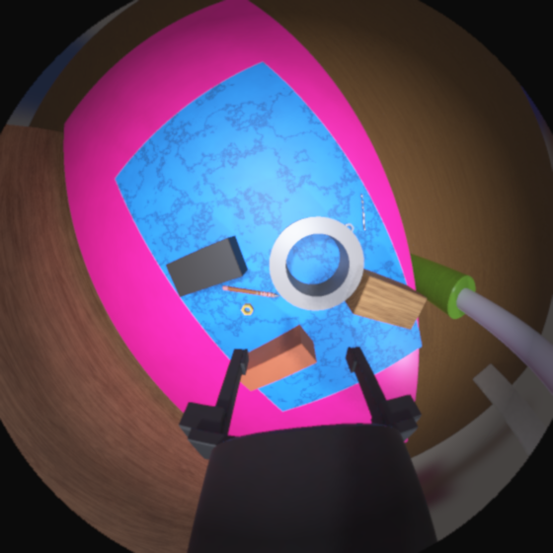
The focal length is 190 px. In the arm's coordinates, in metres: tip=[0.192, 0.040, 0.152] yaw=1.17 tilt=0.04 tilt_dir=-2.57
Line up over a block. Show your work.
Block: pixel (279, 358)
Spot straight below the gripper: (293, 275)
Offset right in the image ≈ -0.017 m
Offset up in the image ≈ -0.106 m
Image right, in the arm's axes = (cos(yaw), sin(yaw)) = (cos(1.17), sin(1.17)) = (0.390, 0.921)
Image up, in the arm's axes = (-sin(yaw), cos(yaw)) = (-0.921, 0.390)
Move = offset right × image right + offset up × image up = -0.017 × (0.390, 0.921) + (-0.106) × (-0.921, 0.390) = (0.091, -0.057) m
Goal = tip + move = (0.192, 0.040) + (0.091, -0.057) = (0.283, -0.017) m
Length of the move = √(0.091² + (-0.057)²) = 0.107 m
Already lined up (within 0.02 m)? 0.107 ≥ 0.02, so no
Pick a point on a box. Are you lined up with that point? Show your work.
Box: pixel (207, 267)
Spot straight below the gripper: (293, 275)
Offset right in the image ≈ -0.111 m
Offset up in the image ≈ 0.021 m
Image right, in the arm's axes = (cos(yaw), sin(yaw)) = (cos(1.17), sin(1.17)) = (0.390, 0.921)
Image up, in the arm's axes = (-sin(yaw), cos(yaw)) = (-0.921, 0.390)
Move = offset right × image right + offset up × image up = -0.111 × (0.390, 0.921) + 0.021 × (-0.921, 0.390) = (-0.063, -0.094) m
Goal = tip + move = (0.192, 0.040) + (-0.063, -0.094) = (0.129, -0.054) m
Length of the move = √((-0.063)² + (-0.094)²) = 0.113 m
Lined up (within 0.02 m)? 0.113 ≥ 0.02, so no
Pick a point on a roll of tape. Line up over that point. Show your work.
Roll of tape: pixel (326, 288)
Spot straight below the gripper: (293, 275)
Offset right in the image ≈ 0.043 m
Offset up in the image ≈ -0.009 m
Image right, in the arm's axes = (cos(yaw), sin(yaw)) = (cos(1.17), sin(1.17)) = (0.390, 0.921)
Image up, in the arm's axes = (-sin(yaw), cos(yaw)) = (-0.921, 0.390)
Move = offset right × image right + offset up × image up = 0.043 × (0.390, 0.921) + (-0.009) × (-0.921, 0.390) = (0.025, 0.036) m
Goal = tip + move = (0.192, 0.040) + (0.025, 0.036) = (0.217, 0.076) m
Length of the move = √(0.025² + 0.036²) = 0.044 m
Already lined up (within 0.02 m)? 0.044 ≥ 0.02, so no
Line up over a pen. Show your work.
Pen: pixel (250, 291)
Spot straight below the gripper: (293, 275)
Offset right in the image ≈ -0.062 m
Offset up in the image ≈ -0.023 m
Image right, in the arm's axes = (cos(yaw), sin(yaw)) = (cos(1.17), sin(1.17)) = (0.390, 0.921)
Image up, in the arm's axes = (-sin(yaw), cos(yaw)) = (-0.921, 0.390)
Move = offset right × image right + offset up × image up = -0.062 × (0.390, 0.921) + (-0.023) × (-0.921, 0.390) = (-0.003, -0.066) m
Goal = tip + move = (0.192, 0.040) + (-0.003, -0.066) = (0.189, -0.026) m
Length of the move = √((-0.003)² + (-0.066)²) = 0.066 m
Already lined up (within 0.02 m)? 0.066 ≥ 0.02, so no
